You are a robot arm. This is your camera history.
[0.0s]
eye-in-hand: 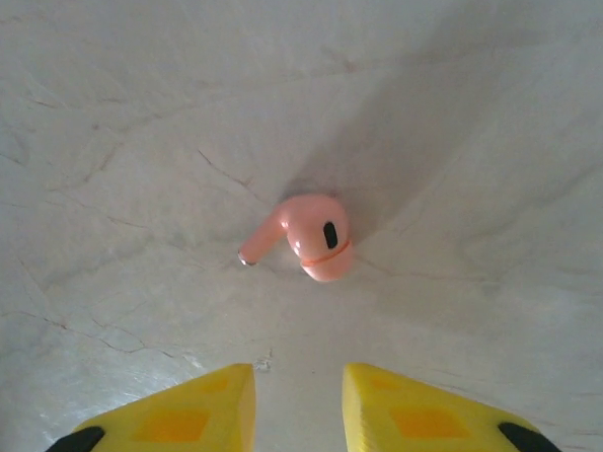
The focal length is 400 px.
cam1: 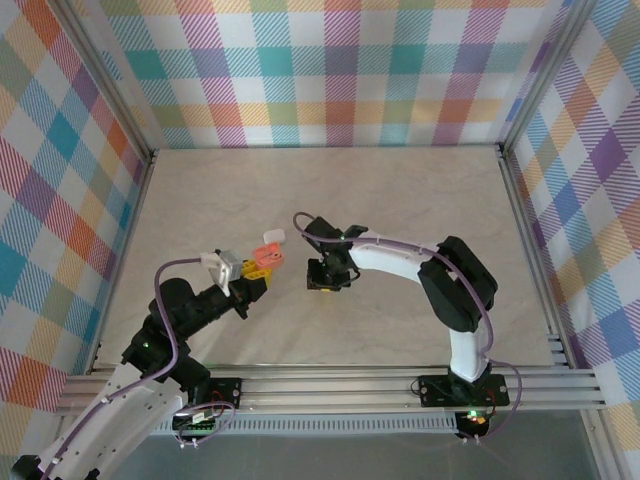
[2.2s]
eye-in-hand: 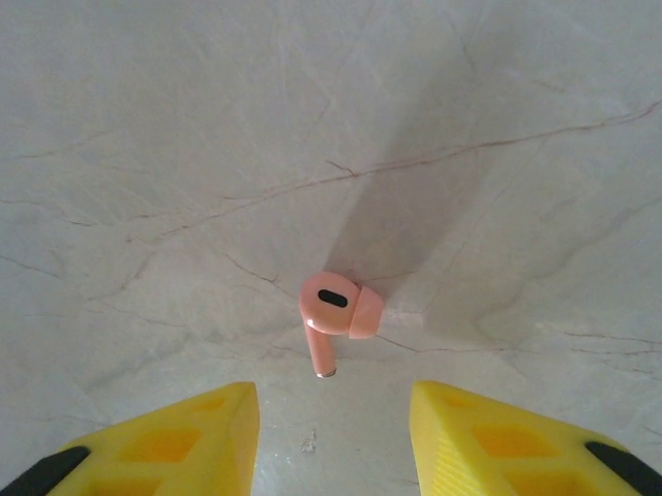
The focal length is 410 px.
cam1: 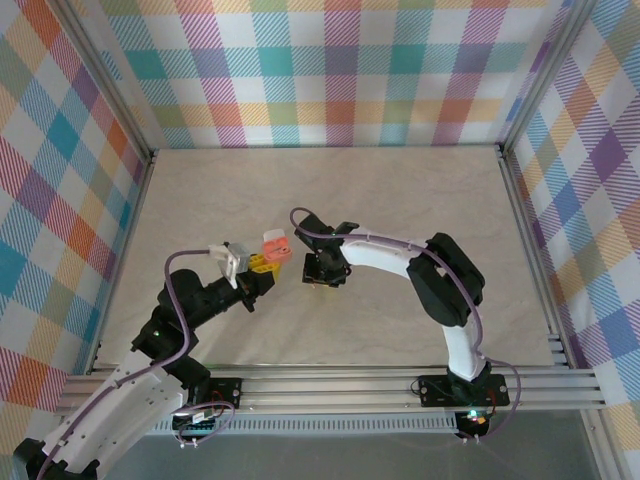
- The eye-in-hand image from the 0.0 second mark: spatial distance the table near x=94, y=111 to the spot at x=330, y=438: 13 cm
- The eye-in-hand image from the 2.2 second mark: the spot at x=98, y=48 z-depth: 11 cm
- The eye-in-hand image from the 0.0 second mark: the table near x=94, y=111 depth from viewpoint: 11 cm
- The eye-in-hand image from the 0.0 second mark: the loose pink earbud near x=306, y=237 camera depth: 10 cm
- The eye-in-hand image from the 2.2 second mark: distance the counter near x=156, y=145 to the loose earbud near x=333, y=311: 7 cm
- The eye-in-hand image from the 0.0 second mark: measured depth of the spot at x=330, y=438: 13 cm
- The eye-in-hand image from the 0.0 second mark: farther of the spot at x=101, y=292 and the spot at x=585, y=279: the spot at x=101, y=292
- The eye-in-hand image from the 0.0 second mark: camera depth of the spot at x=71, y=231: 13 cm
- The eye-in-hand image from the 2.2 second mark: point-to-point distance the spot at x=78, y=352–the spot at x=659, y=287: 18 cm
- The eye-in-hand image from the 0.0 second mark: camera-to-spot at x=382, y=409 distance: 7 cm
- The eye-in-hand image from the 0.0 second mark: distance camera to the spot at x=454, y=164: 9 cm
